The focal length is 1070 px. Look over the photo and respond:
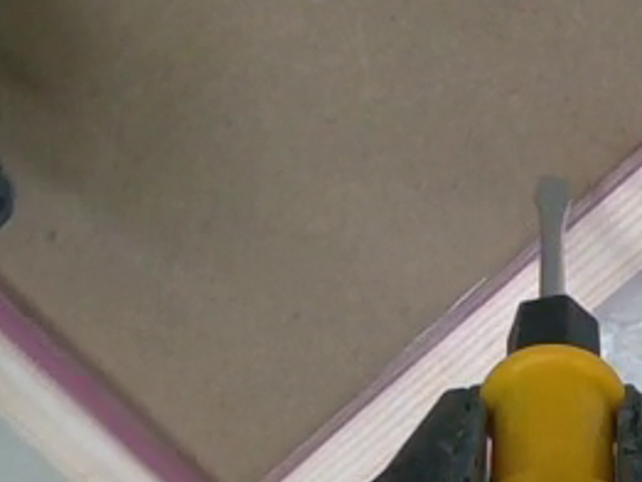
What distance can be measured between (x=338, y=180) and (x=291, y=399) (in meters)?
0.050

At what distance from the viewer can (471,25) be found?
0.667 feet

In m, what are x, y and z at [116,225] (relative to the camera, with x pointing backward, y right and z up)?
(-0.235, -0.040, 0.003)

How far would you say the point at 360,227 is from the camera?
221 millimetres

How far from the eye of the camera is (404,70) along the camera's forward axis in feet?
0.687

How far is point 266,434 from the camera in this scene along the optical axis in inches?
9.49

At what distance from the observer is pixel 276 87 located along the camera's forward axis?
0.217m

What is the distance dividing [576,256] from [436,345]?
3.7cm

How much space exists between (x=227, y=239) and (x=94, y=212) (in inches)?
1.10

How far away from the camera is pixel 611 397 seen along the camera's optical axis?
12.9 cm

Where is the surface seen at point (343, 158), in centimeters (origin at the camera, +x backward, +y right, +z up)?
(-21.8, 0.5, 1.6)

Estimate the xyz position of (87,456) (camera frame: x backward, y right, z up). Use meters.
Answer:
(-0.244, -0.048, -0.046)

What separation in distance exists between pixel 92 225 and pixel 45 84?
30 mm

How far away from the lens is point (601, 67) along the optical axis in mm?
198

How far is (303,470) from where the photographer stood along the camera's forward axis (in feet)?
0.766

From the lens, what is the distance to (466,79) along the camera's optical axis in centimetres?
20.6
